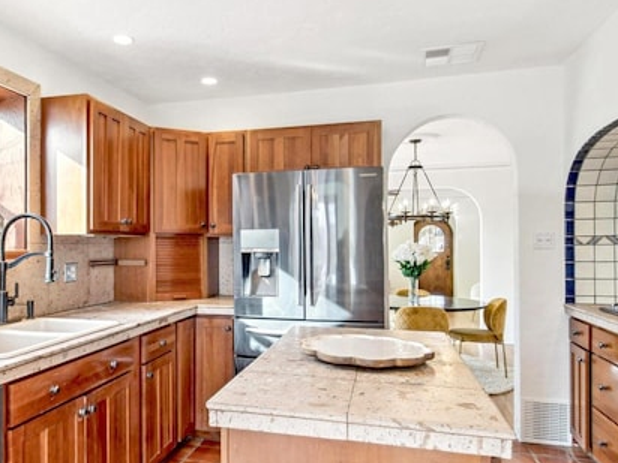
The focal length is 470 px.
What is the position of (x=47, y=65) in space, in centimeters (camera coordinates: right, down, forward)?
(-158, -100, 276)

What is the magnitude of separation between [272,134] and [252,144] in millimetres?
163

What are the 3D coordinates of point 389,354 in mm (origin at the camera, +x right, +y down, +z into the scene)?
(279, 439, 1686)

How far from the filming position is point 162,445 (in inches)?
103

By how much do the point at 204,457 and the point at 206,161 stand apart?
2082 mm

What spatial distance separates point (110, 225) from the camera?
109 inches

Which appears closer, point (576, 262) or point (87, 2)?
point (87, 2)

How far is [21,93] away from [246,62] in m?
1.37

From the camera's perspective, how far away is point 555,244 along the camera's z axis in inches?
131

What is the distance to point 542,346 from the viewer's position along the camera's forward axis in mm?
3294

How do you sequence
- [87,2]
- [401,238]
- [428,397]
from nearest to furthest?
1. [428,397]
2. [87,2]
3. [401,238]

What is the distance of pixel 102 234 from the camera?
8.94 feet

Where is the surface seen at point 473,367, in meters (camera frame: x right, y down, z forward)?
(1.75, 1.49, 5.23)

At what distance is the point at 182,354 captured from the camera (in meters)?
2.92

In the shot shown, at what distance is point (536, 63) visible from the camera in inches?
134

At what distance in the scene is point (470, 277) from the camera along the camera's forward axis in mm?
8815

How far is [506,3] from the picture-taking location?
8.41 ft

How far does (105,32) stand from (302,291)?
1888 mm

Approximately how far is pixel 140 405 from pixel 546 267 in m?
2.72

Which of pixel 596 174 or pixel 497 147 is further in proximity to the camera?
pixel 497 147

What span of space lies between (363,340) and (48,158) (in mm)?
2070

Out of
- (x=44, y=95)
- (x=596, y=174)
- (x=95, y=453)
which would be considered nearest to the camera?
(x=95, y=453)
